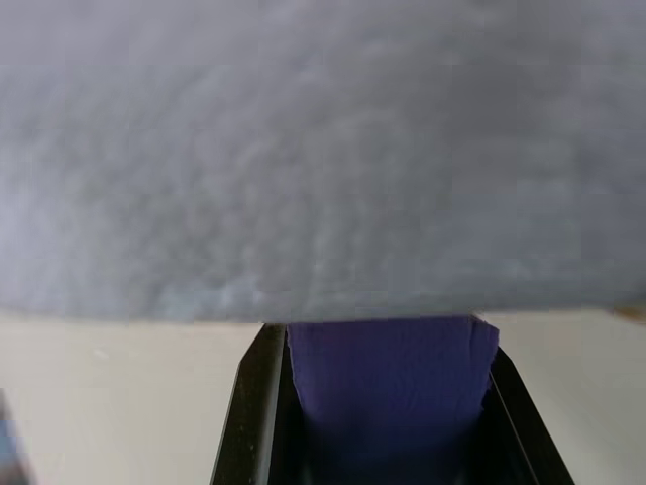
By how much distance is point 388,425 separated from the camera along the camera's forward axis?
58mm

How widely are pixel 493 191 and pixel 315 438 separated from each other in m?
0.044

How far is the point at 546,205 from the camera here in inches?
1.77

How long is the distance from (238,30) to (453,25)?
0.023 metres

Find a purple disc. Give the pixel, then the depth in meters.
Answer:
(384, 373), 0.054 meters

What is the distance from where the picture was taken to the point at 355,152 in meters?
0.045

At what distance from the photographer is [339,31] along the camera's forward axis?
0.043 m

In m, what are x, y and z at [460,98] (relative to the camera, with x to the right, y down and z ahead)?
(0.015, -0.016, 0.043)

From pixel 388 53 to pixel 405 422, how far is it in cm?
5.0

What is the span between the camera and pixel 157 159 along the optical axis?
1.89 inches

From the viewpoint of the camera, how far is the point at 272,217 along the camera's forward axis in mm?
48

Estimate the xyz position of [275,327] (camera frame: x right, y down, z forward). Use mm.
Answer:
(-8, 15, 70)

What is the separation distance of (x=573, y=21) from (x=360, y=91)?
2.3cm

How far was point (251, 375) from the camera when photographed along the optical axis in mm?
67

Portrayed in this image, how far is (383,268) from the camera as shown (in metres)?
0.049
